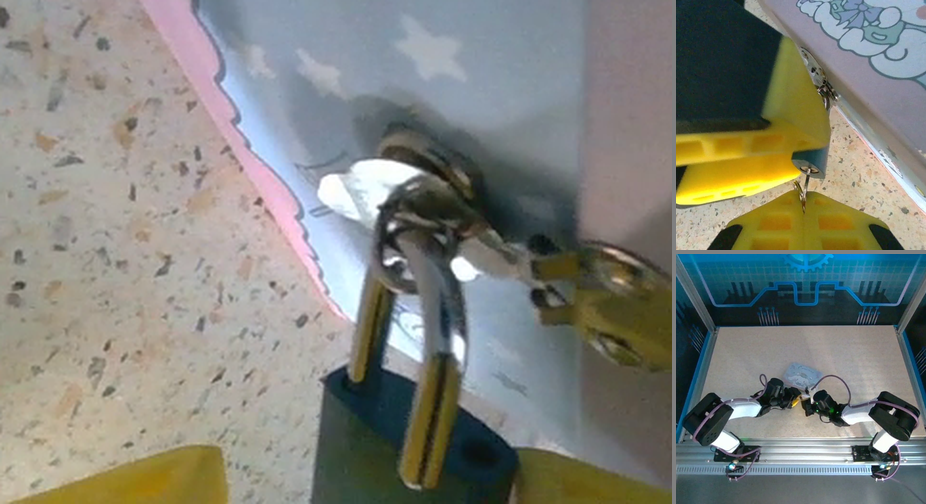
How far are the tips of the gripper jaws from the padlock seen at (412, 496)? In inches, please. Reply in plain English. 0.4 inches in a straight line.
